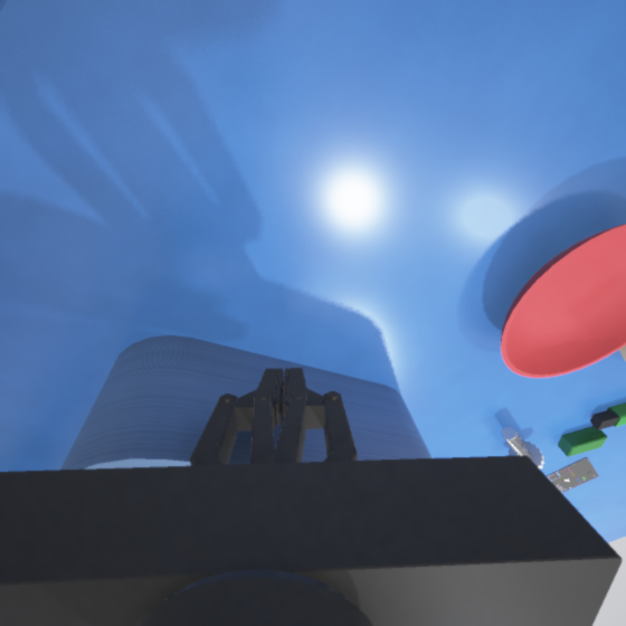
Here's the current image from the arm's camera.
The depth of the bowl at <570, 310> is 8 inches.
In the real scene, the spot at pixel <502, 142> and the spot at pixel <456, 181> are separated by 1 inch, point to point.
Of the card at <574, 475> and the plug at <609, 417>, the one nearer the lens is the plug.
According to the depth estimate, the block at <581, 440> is 12 inches from the camera.
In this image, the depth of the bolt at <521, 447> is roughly 11 inches.
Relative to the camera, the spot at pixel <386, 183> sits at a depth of 6 inches.
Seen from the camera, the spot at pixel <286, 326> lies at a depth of 7 inches.
